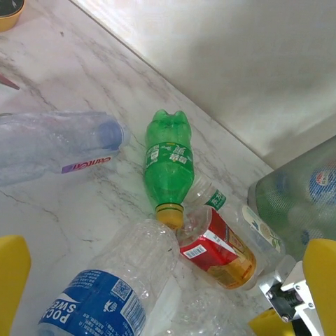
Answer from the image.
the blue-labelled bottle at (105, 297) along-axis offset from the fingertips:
4.6 centimetres
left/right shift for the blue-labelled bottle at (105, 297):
left: 4.1 centimetres
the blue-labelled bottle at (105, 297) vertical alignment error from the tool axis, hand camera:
down: 9.3 centimetres
